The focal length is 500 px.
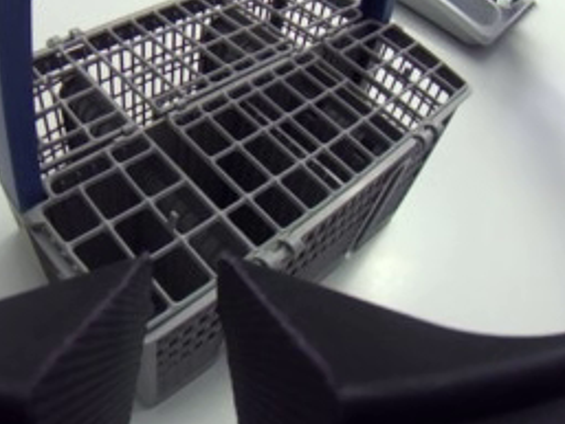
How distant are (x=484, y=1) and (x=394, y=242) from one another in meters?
0.360

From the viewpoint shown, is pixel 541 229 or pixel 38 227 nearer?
pixel 38 227

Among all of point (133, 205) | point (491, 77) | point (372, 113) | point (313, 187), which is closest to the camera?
point (133, 205)

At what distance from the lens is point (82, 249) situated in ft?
0.512

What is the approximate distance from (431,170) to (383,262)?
100 mm

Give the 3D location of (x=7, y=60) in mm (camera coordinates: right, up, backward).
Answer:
(-72, 39, -112)

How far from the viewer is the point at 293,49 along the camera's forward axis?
0.238 m

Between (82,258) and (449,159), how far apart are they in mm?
318

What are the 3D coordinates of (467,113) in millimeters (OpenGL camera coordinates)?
(174, 85, -435)

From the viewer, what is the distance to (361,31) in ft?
0.886

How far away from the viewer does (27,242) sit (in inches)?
10.96

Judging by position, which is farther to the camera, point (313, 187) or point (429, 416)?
point (313, 187)

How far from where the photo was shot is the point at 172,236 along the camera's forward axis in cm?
16.4

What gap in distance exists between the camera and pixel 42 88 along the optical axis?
0.198 metres

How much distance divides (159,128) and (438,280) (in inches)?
8.64

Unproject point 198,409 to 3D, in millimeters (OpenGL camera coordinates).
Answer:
(-40, -106, -248)

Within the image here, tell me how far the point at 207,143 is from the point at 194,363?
0.329ft

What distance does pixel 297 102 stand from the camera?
22.3 centimetres

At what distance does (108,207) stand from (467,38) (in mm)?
456

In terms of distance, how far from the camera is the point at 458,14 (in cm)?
47.5

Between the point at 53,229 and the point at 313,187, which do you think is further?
the point at 313,187

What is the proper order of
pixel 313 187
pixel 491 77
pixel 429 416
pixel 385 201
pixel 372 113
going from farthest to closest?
1. pixel 491 77
2. pixel 385 201
3. pixel 372 113
4. pixel 313 187
5. pixel 429 416

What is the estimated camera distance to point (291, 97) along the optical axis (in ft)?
0.740
